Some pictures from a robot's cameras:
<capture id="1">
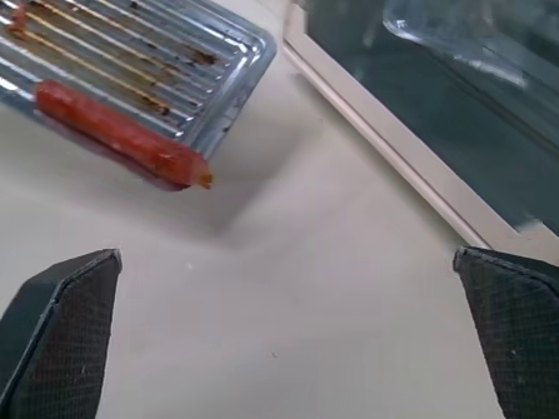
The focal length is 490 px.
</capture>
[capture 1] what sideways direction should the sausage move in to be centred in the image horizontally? right
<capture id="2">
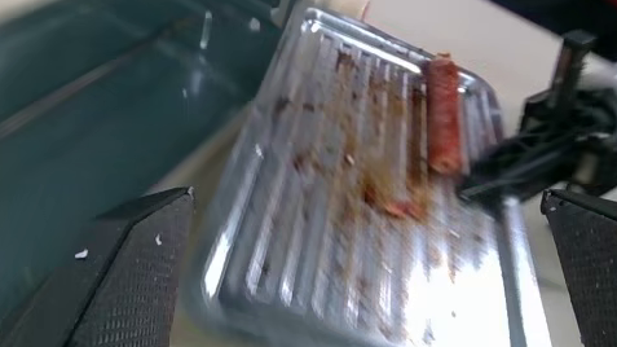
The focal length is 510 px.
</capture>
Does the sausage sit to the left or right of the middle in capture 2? right
